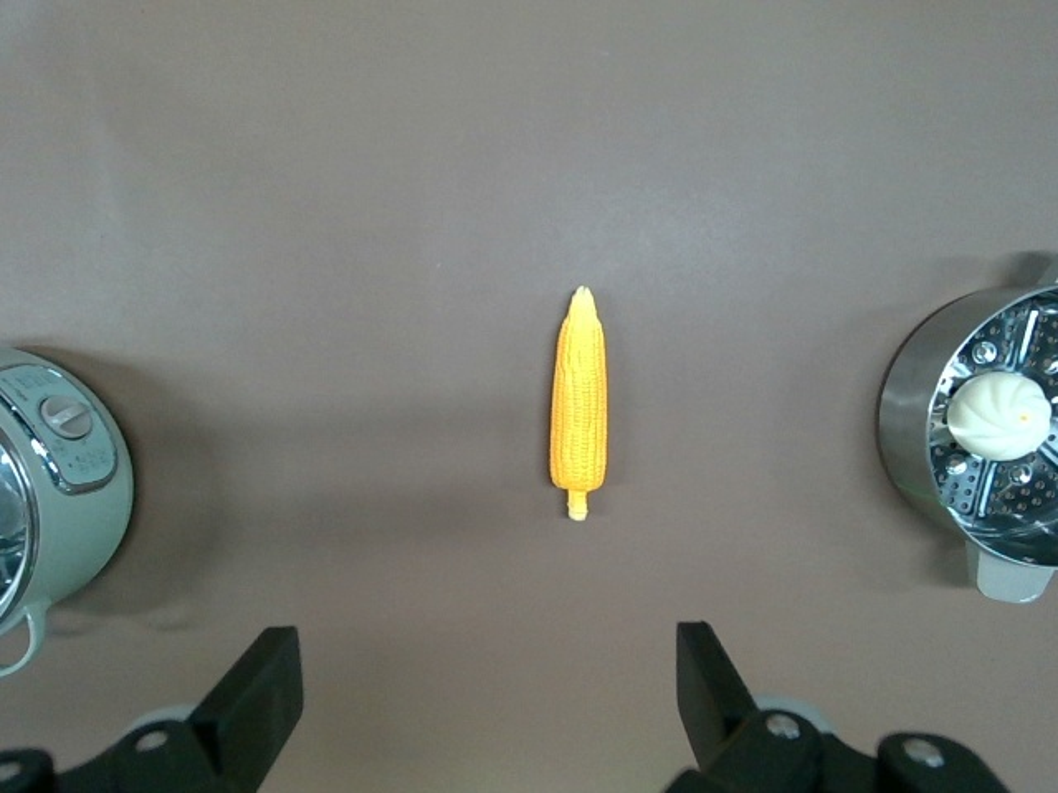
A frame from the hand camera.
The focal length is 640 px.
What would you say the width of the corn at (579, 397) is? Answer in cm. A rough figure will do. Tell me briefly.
That'd be about 5 centimetres.

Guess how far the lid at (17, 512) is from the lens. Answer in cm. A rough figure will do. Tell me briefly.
About 48 centimetres.

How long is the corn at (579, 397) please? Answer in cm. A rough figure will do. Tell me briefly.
It measures roughly 21 centimetres.

